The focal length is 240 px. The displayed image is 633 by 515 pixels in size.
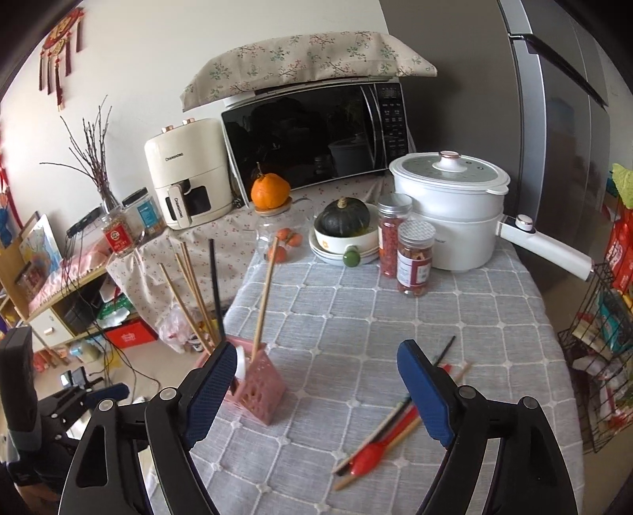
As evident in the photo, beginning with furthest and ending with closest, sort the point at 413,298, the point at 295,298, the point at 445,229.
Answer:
the point at 295,298 → the point at 413,298 → the point at 445,229

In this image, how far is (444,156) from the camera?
1.144 feet

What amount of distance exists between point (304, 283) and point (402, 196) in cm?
23.9

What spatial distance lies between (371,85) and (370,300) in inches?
19.31

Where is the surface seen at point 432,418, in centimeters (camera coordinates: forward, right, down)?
(7.1, 4.1, 5.1)

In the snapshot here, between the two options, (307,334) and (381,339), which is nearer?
(381,339)

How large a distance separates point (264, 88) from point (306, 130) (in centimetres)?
14.0

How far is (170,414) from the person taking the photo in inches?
2.38

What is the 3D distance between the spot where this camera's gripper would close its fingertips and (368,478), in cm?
19.6

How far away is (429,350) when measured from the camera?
306 millimetres

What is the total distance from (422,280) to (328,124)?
1.324 ft

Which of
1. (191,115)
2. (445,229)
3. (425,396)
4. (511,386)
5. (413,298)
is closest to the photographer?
(425,396)

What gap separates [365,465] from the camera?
19.8 centimetres

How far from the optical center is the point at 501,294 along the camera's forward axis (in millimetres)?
337

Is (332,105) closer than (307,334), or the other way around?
(307,334)

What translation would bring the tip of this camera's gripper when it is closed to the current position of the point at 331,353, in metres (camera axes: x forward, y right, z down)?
(0.207, 0.017, 0.070)

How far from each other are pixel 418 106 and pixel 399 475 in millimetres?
931

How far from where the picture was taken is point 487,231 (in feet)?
1.093

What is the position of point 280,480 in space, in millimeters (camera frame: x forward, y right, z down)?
(205, -43, 229)

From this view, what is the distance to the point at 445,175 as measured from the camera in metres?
0.338

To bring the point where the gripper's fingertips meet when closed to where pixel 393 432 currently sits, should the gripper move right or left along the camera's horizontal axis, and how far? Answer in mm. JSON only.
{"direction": "right", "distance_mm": 84}

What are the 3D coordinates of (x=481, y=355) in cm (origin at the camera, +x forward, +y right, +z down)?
(27.3, 22.7, 10.6)

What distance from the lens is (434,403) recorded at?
7.2 centimetres

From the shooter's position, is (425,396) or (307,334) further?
(307,334)

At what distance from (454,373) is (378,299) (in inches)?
6.92

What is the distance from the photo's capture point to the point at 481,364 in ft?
0.863

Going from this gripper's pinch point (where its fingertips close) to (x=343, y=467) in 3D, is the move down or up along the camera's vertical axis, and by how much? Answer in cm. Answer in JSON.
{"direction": "down", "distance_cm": 16.9}
